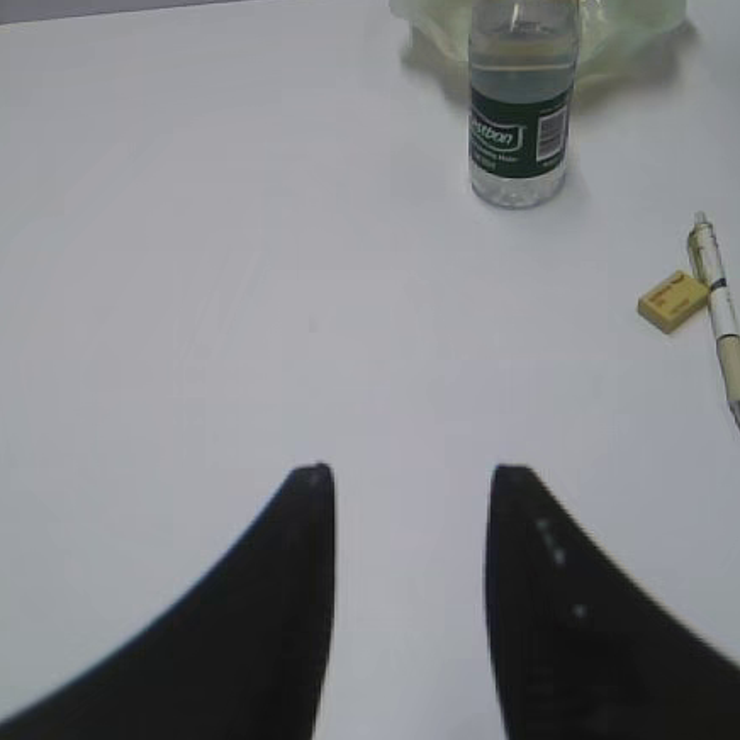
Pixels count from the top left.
> Which way would a fan aimed from the bottle near column 523, row 31 at the eraser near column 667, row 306 push the air, right or left as seen by the camera?
Right
> To correct an aim that landed on the eraser when the bottle near column 523, row 31 was the target, which way in the image should it move, left or right?
Left
